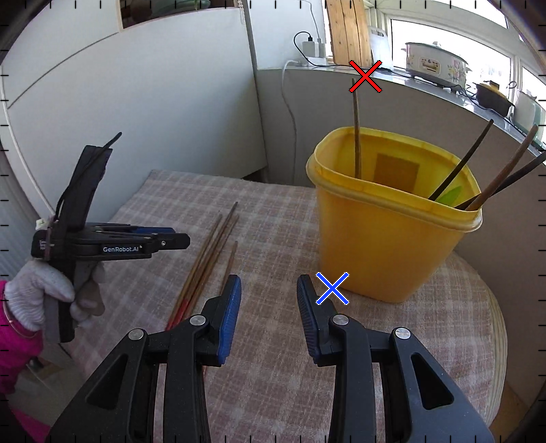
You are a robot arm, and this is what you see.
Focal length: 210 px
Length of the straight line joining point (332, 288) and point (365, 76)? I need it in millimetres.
330 millimetres
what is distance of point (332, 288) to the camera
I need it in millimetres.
216 millimetres
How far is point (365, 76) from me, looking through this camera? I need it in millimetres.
256 millimetres
